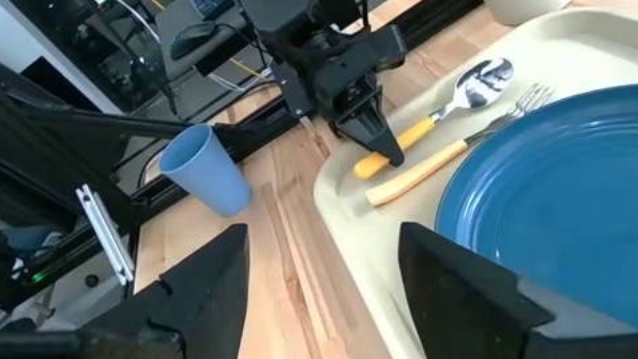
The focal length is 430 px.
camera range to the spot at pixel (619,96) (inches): 14.1
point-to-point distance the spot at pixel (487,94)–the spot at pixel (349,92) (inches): 6.1
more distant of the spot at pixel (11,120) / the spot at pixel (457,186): spot at pixel (11,120)
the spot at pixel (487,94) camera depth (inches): 18.2
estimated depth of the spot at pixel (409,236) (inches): 4.0
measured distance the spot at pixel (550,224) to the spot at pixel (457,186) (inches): 2.9
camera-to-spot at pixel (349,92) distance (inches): 16.3
